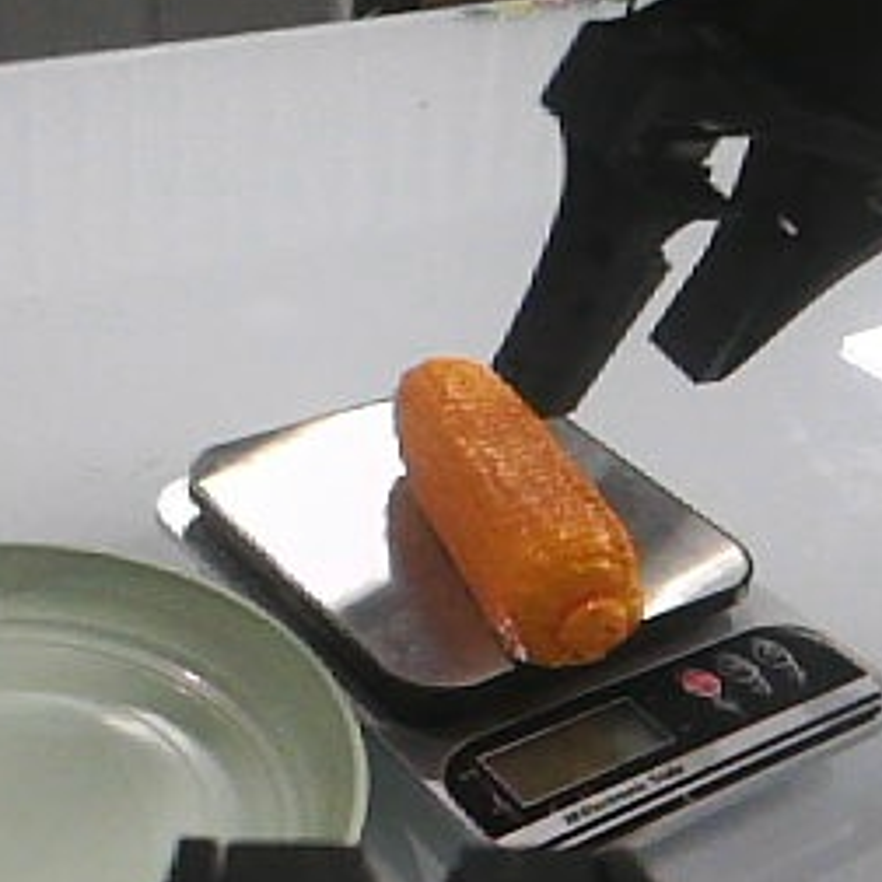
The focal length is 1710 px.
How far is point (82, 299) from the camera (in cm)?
71.4
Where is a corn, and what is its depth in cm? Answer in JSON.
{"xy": [523, 519], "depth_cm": 46.3}
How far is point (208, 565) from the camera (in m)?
0.527
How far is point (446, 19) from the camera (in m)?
1.071
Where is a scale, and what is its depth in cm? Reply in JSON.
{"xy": [544, 757], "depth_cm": 46.2}
